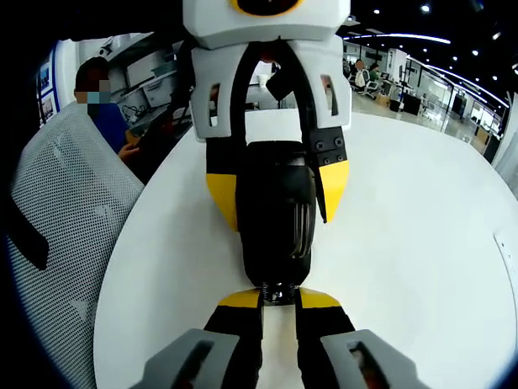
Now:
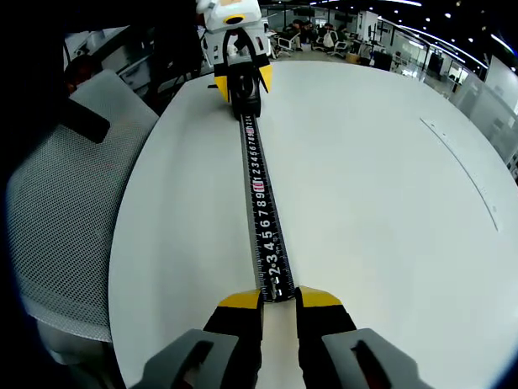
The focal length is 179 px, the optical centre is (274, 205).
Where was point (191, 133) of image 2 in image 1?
[171, 274]
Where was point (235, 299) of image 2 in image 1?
on the gripper
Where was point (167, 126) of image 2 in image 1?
[144, 224]
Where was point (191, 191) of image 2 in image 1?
out of view
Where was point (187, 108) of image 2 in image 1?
[179, 187]
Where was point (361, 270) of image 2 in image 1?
out of view
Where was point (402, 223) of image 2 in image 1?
out of view
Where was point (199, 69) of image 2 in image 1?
hidden
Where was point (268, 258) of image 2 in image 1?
out of view
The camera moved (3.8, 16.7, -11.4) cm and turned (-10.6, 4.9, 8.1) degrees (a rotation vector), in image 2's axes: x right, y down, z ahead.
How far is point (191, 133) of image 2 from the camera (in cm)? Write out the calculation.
Same point in image 1: (171, 274)
Lens distortion: too large to triangulate
Estimated depth ~ 24.9 cm
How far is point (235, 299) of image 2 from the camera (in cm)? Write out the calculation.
Same point in image 1: it moves with the camera, so can't triangulate
Estimated depth ~ 8.9 cm
